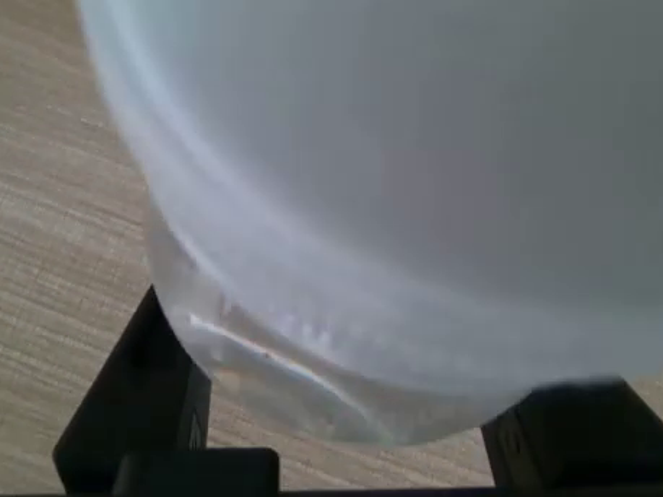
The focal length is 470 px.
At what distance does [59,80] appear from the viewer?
221mm

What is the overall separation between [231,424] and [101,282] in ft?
0.275

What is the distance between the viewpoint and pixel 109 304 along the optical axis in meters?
0.198

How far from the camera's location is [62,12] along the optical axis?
231 mm

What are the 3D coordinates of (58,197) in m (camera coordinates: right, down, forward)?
(-0.126, -0.024, 0.207)

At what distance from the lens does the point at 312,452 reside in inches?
7.59

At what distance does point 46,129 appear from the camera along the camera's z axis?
0.214 metres

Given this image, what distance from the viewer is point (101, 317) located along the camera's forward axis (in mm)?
196

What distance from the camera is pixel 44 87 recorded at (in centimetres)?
22.0

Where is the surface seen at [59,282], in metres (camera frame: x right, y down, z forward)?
(-0.120, 0.015, 0.198)

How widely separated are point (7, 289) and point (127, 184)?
0.070 m

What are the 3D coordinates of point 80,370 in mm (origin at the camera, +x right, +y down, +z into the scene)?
(-107, 52, 190)

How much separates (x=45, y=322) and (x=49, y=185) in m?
0.064

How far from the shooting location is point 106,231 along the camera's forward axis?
0.673ft

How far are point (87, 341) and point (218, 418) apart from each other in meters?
0.065

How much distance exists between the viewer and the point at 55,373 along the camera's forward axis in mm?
189
